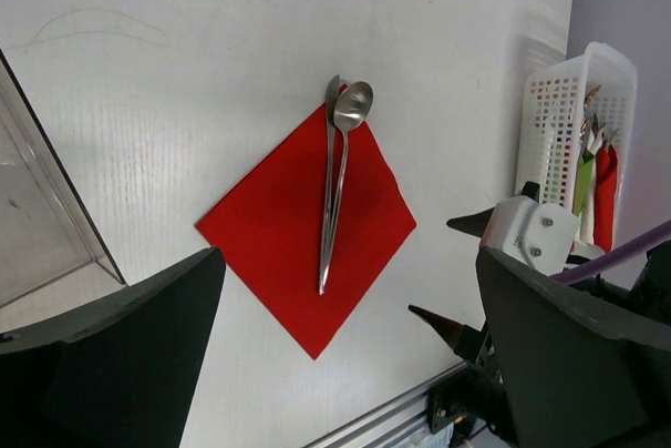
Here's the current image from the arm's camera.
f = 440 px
**Question:** hmm, the red paper napkin seen at (266, 225)... left of my hand or right?
**Answer:** Left

**Question:** the utensil seen at (354, 103) less than 19 inches from the end effector fingertips
**Answer:** Yes

**Question:** How far should the end effector advance along its axis to be level with the red paper napkin seen at (266, 225)? Say it as you would aloud.
**Answer:** Six inches

